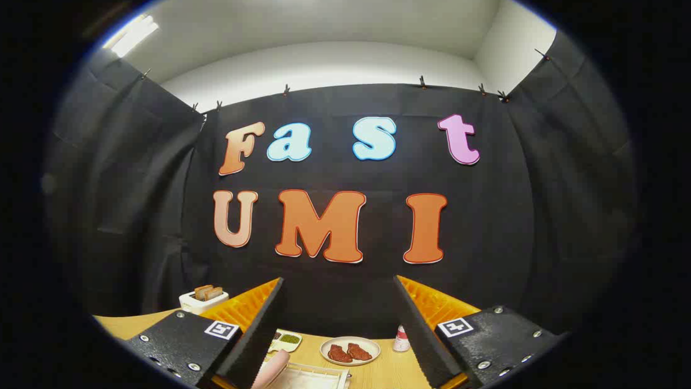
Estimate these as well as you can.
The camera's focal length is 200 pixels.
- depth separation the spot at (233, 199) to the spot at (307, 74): 16.9 cm
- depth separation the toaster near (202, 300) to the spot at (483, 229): 17.6 cm
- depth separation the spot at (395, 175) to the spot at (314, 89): 17.7 cm
